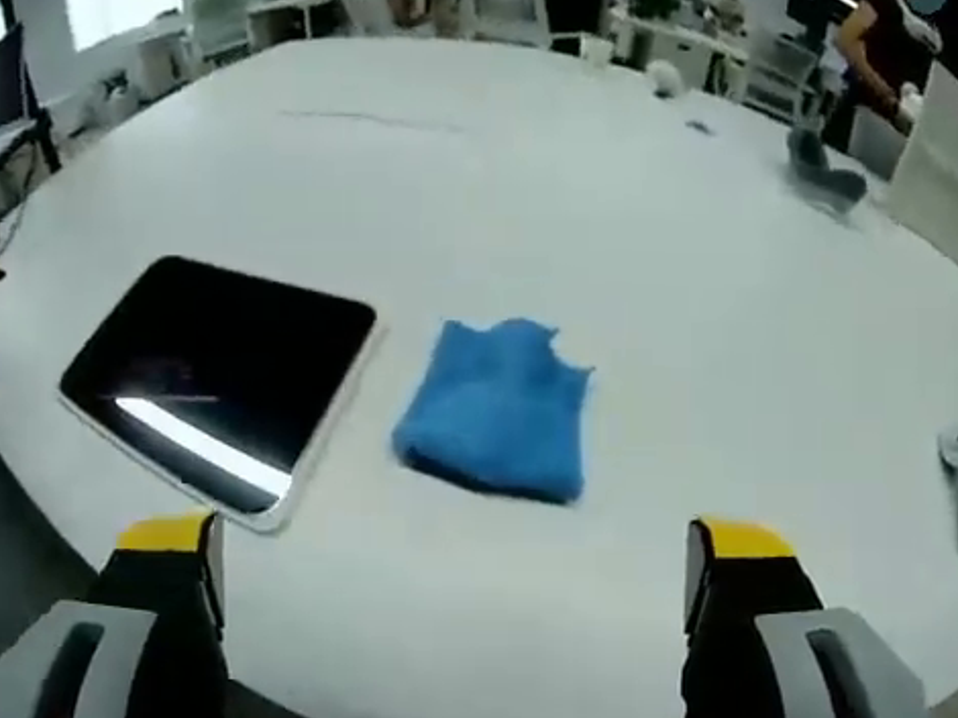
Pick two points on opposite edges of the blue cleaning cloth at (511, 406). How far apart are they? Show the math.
Physical size ≈ 9.4 cm
Endpoints: (419, 391), (582, 418)
Size in pixels = √((582 - 419)² + (418 - 391)²) = 165 px
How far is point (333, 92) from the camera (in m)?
0.629
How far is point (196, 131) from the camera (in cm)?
56.1
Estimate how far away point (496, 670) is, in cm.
15.0
